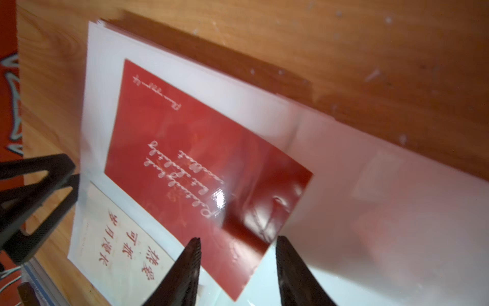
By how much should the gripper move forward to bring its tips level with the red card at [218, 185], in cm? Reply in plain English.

Counting only the direction the gripper points, the red card at [218, 185] is ahead of the jaw tips by 2.8 centimeters.

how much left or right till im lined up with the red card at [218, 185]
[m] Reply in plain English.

The lateral shift required before the jaws line up with the red card at [218, 185] is 0.015 meters to the left.

